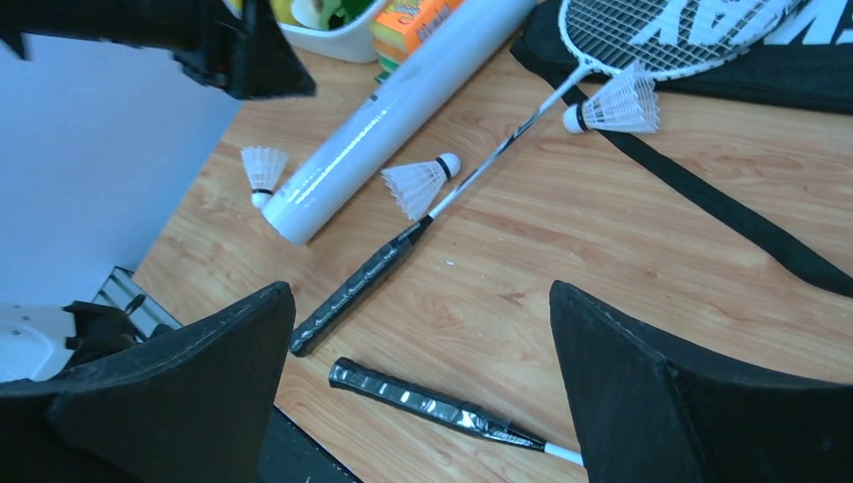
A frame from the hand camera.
> Give me the position of the racket handle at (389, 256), taking the gripper's closed fingertip point as the reference, in cm along the camera axes (x forward, y right, z down).
(28.6, -2.7, -0.1)
> Give the coordinates of the long white tube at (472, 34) relative to where the fingertips meet when the gripper is closed, in cm, camera axes x forward, y right, z down.
(32.5, 6.1, -24.3)
> With x forward, y right, z down as the camera axes, give the position of the feathery white shuttlecock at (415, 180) relative to the gripper's fingertips in cm.
(28.4, 0.0, -7.7)
